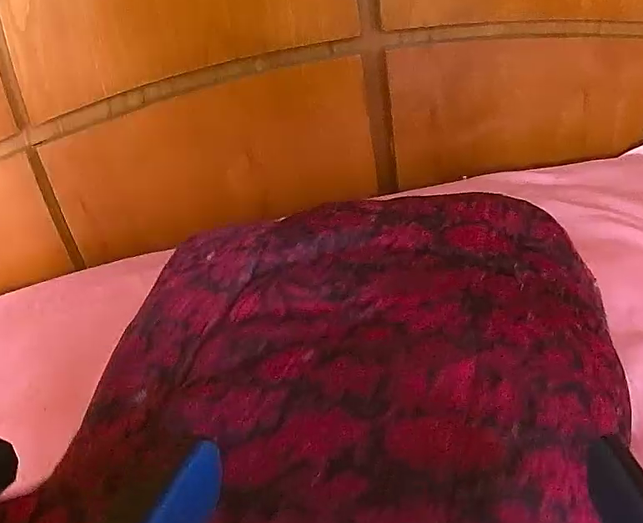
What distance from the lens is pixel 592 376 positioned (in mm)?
163

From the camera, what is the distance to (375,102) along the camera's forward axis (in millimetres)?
617

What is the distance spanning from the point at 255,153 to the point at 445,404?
527 mm

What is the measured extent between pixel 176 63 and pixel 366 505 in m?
0.55

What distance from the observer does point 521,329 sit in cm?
16.9

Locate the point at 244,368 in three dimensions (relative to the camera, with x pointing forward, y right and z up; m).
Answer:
(0.169, -0.026, -0.035)

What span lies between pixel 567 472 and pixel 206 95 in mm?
560

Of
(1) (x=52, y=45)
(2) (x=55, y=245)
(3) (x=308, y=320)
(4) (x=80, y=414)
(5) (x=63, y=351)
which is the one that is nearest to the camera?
(3) (x=308, y=320)

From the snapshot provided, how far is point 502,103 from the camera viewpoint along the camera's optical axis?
636mm

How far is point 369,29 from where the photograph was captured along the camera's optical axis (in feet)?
1.86

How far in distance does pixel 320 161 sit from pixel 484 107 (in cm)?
22.8

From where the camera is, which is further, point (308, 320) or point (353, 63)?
point (353, 63)

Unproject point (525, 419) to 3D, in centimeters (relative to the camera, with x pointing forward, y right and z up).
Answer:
(14.0, 6.1, -4.7)

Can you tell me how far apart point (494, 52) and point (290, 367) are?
1.898ft

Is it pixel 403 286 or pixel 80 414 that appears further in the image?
pixel 80 414

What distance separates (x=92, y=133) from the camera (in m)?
0.57

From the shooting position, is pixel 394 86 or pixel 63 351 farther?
pixel 394 86

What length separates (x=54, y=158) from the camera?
0.58 metres

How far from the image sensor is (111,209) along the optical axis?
0.62m

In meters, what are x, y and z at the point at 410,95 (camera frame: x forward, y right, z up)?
(0.618, 0.107, 0.211)

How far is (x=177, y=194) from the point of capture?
2.077 feet

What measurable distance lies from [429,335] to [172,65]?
509 mm

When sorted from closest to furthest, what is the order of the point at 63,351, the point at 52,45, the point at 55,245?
the point at 63,351 < the point at 52,45 < the point at 55,245
